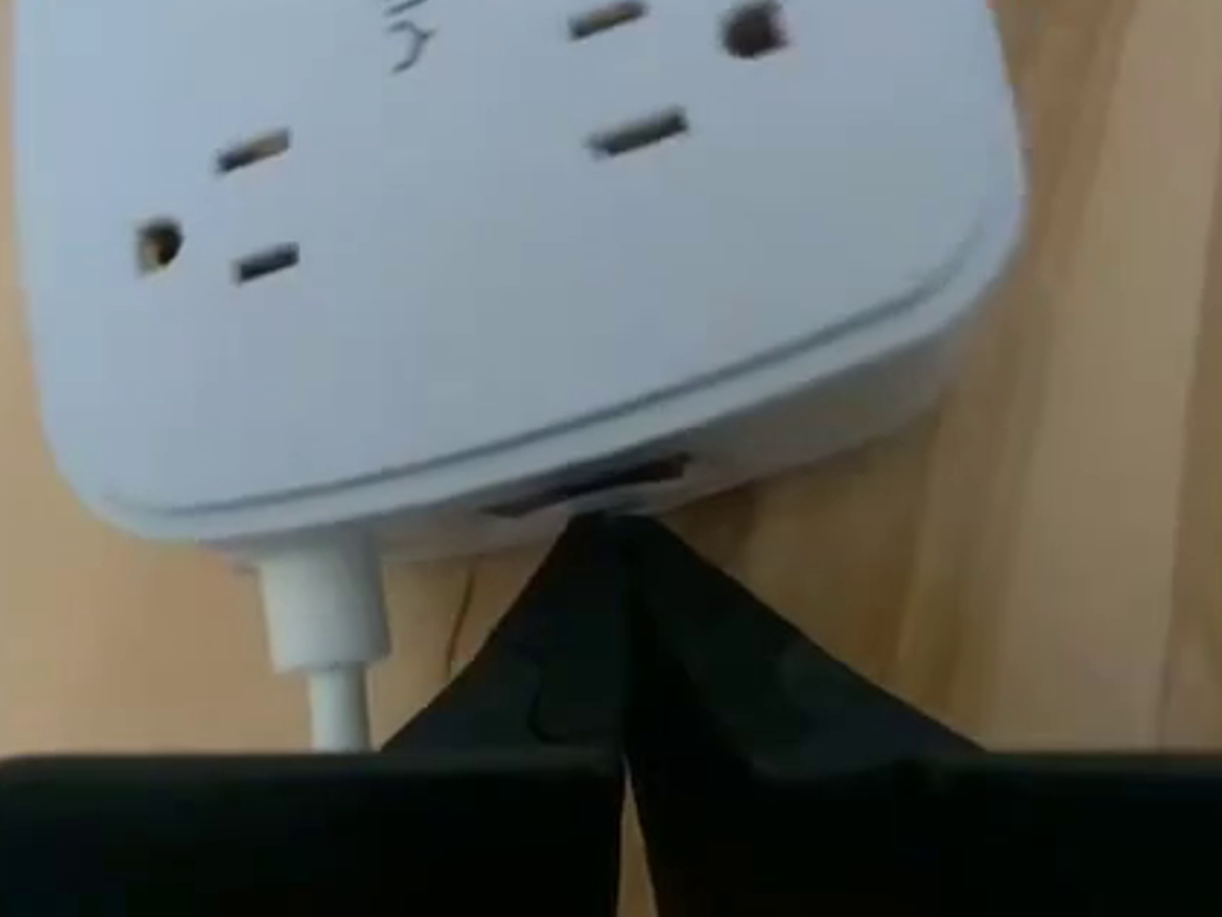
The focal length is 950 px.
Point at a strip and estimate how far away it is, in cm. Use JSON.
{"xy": [493, 190], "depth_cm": 8.6}
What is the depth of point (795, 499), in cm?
11.3
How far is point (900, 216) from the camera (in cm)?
7.8
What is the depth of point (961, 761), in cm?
3.7
